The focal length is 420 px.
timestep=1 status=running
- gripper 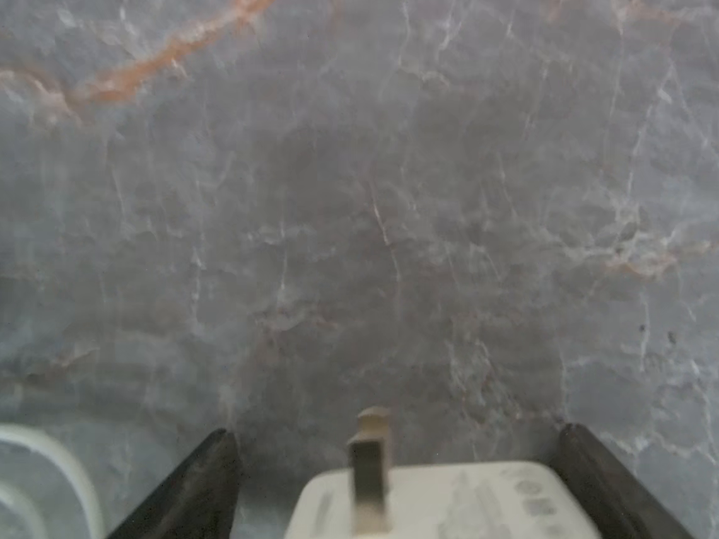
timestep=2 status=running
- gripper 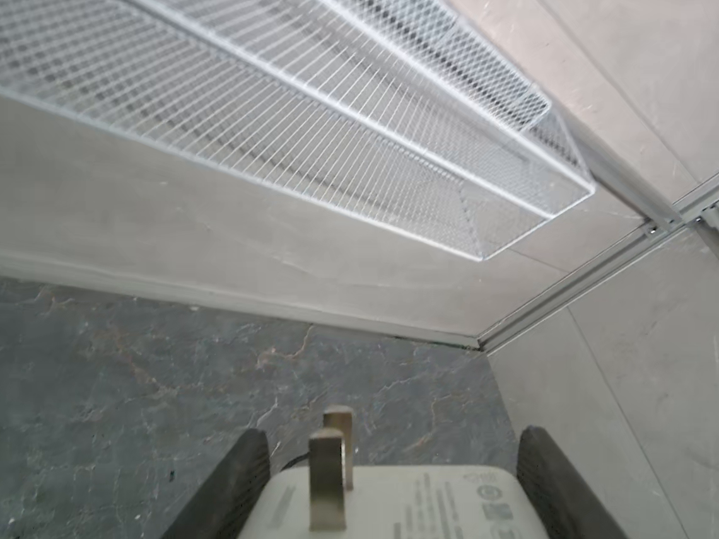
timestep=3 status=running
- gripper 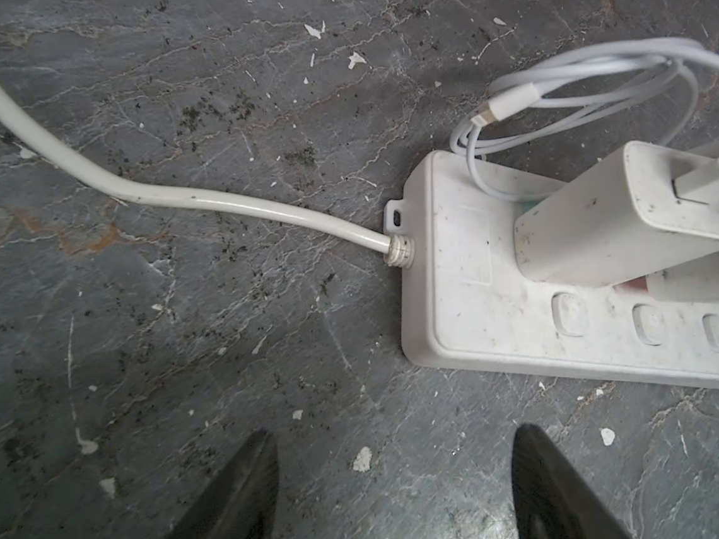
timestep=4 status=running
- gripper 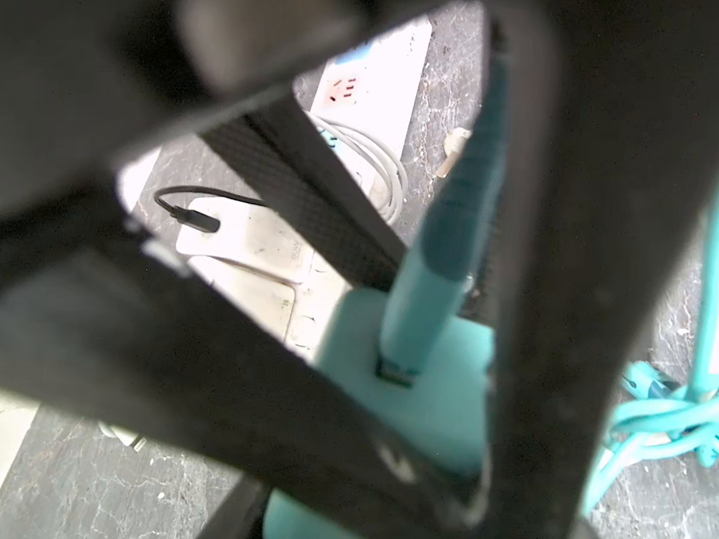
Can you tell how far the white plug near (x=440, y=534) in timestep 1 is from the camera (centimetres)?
Along the camera's viewing axis, the white plug near (x=440, y=534) in timestep 1 is 8 cm out.

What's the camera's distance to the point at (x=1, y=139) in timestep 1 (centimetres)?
The point at (x=1, y=139) in timestep 1 sits 11 cm from the camera.

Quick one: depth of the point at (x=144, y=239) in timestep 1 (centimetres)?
Measured from the camera, the point at (x=144, y=239) in timestep 1 is 10 cm away.

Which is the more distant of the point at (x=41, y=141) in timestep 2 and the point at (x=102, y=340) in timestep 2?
Of the pair the point at (x=41, y=141) in timestep 2 and the point at (x=102, y=340) in timestep 2, the one farther out is the point at (x=102, y=340) in timestep 2.

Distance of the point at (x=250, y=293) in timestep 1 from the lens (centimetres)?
The distance from the camera to the point at (x=250, y=293) in timestep 1 is 10 cm.

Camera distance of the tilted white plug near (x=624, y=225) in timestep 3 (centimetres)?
The distance from the camera to the tilted white plug near (x=624, y=225) in timestep 3 is 12 cm.

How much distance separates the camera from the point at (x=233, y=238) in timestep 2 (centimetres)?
The distance from the camera to the point at (x=233, y=238) in timestep 2 is 50 cm.

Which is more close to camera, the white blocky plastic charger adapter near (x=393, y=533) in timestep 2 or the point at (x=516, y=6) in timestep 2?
Of the two, the white blocky plastic charger adapter near (x=393, y=533) in timestep 2 and the point at (x=516, y=6) in timestep 2, the one nearest the camera is the white blocky plastic charger adapter near (x=393, y=533) in timestep 2.

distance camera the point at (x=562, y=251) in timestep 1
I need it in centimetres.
The point at (x=562, y=251) in timestep 1 has a depth from the camera of 10 cm.

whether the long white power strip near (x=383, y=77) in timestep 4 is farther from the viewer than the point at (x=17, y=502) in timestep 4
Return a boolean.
false

